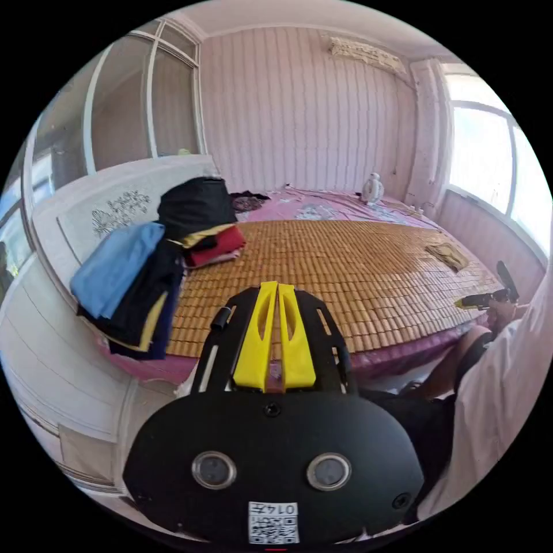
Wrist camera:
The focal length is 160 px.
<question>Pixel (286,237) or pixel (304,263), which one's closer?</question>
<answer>pixel (304,263)</answer>
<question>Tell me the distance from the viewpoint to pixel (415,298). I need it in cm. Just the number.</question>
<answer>39.1</answer>
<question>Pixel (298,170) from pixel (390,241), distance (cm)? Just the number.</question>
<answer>164.2</answer>
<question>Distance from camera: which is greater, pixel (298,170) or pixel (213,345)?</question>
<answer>pixel (298,170)</answer>
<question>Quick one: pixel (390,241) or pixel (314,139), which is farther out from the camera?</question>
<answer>pixel (314,139)</answer>
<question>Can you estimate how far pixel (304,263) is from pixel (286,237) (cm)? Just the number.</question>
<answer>21.7</answer>
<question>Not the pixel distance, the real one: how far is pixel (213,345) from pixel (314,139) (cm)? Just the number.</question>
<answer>226.0</answer>
